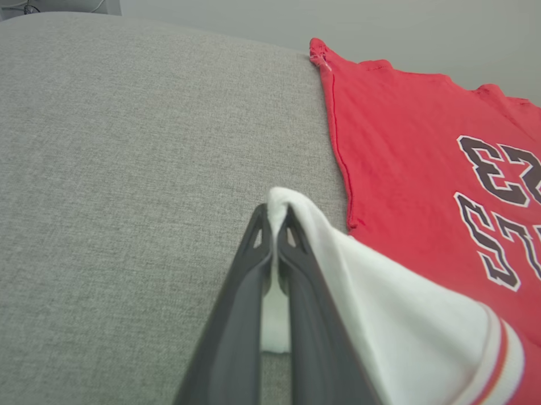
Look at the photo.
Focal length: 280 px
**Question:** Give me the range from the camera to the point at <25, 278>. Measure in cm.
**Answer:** About 12.2 cm

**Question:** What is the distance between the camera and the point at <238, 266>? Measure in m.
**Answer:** About 0.076 m

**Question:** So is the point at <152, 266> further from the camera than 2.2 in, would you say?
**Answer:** Yes

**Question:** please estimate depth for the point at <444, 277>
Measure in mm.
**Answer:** About 161 mm

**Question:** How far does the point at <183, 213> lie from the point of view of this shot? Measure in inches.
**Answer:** About 6.1 in

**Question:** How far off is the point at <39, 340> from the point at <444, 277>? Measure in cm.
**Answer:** About 20.3 cm

